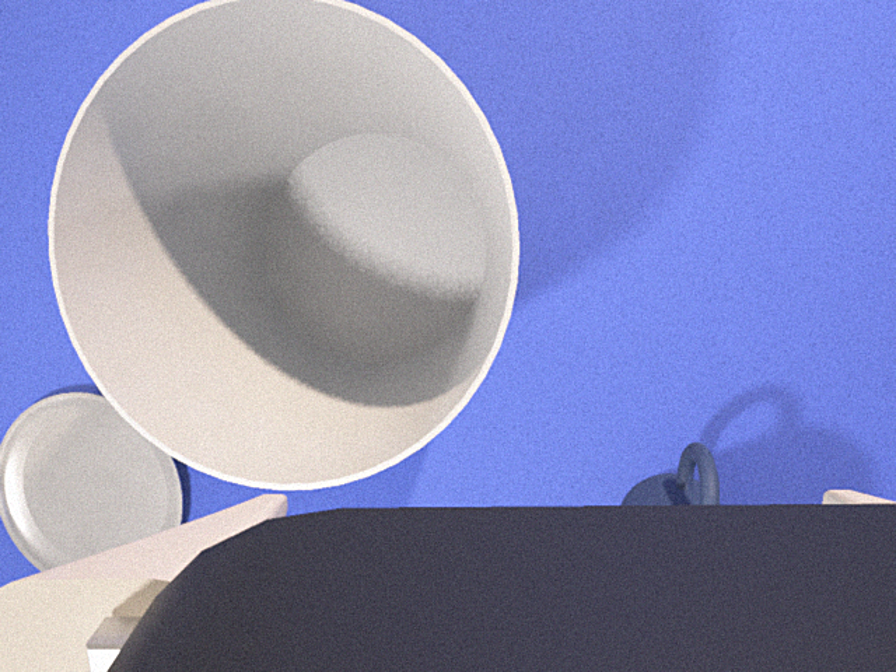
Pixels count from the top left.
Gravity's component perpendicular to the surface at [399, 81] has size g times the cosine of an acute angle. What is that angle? 81 degrees.
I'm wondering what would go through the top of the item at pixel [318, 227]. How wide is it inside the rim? 8 inches.
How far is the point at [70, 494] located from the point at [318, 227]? 11 inches.
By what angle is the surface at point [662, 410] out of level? 0 degrees.
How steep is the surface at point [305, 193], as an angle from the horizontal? 0 degrees.
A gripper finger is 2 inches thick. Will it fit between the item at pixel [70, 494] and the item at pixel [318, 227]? Yes.
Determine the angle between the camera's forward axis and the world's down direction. 11 degrees.
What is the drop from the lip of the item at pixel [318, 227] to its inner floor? 7 inches.
